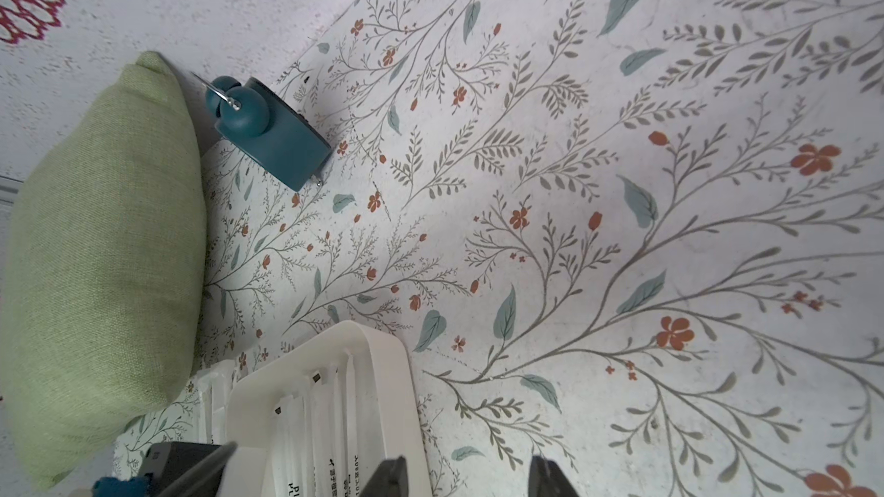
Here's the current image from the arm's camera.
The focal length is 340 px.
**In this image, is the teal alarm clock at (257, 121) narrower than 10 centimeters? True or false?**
true

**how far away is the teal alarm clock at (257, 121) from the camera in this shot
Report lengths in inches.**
11.2 inches

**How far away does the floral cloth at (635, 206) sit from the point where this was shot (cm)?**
18.6 centimeters

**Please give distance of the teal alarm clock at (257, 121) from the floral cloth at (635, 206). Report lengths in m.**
0.298 meters

